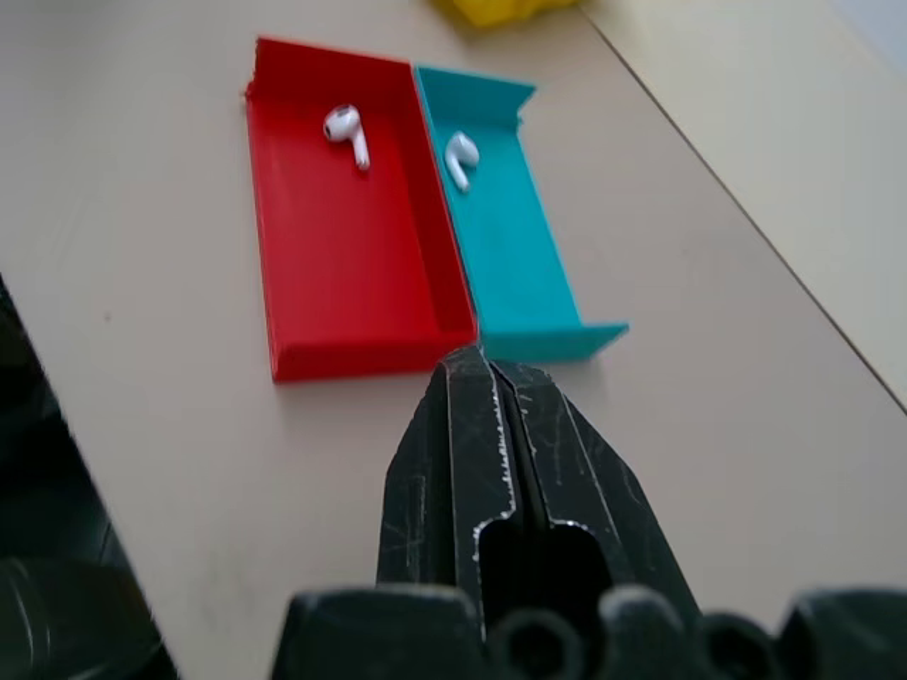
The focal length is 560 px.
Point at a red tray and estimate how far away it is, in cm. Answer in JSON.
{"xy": [366, 293], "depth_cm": 24.0}
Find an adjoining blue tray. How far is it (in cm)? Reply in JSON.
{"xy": [515, 293], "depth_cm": 26.9}
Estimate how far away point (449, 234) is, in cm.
23.8
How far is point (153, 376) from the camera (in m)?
0.199
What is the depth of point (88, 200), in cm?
22.0
